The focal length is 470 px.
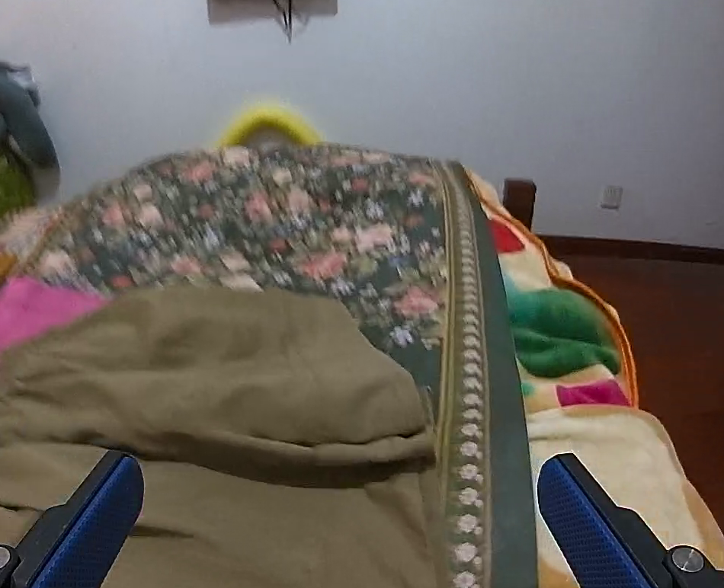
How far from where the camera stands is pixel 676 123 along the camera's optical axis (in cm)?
146.4

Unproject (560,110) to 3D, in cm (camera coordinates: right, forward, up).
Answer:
(70.7, 148.5, 65.9)

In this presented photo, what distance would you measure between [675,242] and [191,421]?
2.128 metres

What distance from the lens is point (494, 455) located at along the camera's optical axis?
0.283m

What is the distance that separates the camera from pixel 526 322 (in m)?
0.425

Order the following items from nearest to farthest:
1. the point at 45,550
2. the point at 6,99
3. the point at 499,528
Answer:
1. the point at 45,550
2. the point at 499,528
3. the point at 6,99

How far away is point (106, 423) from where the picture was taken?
27.6cm

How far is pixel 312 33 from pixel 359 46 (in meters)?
0.158

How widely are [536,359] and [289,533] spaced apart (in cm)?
25.2

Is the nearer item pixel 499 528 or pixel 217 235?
pixel 499 528

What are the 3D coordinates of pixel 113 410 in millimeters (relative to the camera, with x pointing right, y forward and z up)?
(-170, 284, -78)

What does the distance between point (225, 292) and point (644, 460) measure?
39.4 cm

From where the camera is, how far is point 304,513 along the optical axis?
26.1 cm

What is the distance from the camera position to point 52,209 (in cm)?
102.7

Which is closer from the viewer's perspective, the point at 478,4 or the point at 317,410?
the point at 317,410

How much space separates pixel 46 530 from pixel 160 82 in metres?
1.687

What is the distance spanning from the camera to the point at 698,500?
9.20 inches

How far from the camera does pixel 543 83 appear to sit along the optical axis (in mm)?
1434

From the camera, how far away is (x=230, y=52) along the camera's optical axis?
54.38 inches

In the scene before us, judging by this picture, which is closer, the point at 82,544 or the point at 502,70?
the point at 82,544

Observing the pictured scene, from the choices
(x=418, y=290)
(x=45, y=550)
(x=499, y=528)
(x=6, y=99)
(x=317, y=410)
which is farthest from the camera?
(x=6, y=99)

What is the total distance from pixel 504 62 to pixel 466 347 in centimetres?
135.8

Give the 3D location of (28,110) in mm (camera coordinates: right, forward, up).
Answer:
(-1209, 1323, 707)
